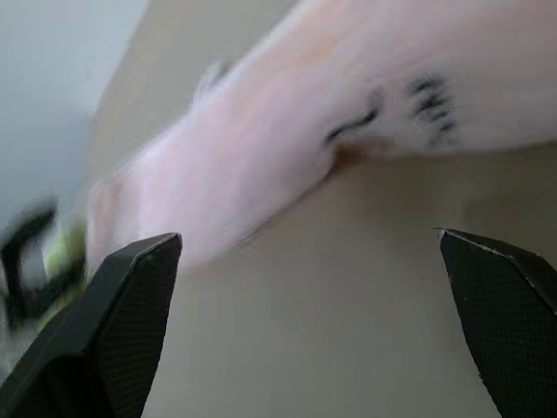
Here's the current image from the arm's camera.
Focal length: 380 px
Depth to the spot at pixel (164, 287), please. 8.5 cm
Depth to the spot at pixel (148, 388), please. 7.5 cm
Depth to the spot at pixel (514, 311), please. 7.1 cm
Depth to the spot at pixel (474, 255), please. 8.3 cm
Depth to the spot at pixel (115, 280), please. 6.6 cm
